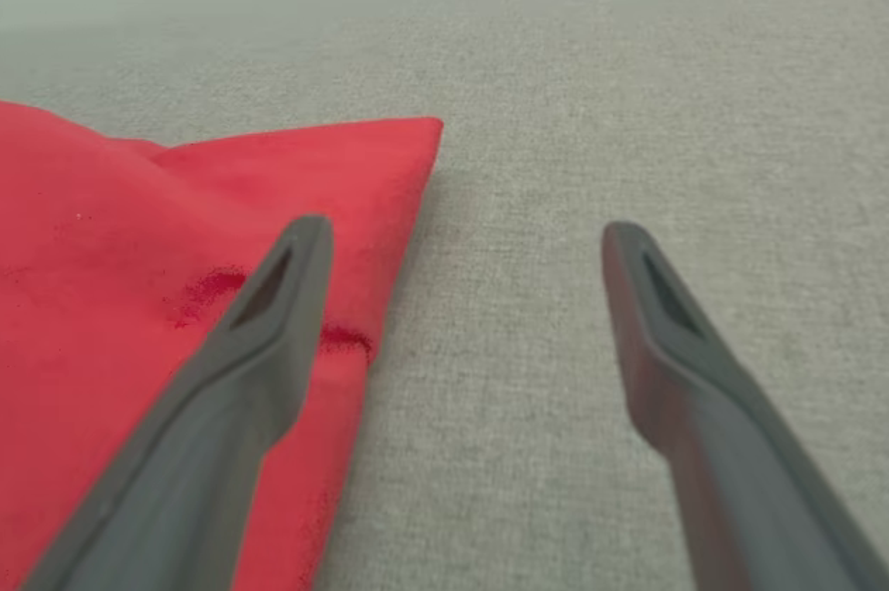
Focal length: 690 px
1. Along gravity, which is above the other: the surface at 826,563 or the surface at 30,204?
The surface at 826,563
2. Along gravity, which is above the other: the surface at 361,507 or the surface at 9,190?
The surface at 9,190
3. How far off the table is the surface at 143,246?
Around 3.6 cm
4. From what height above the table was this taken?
Around 15.5 cm
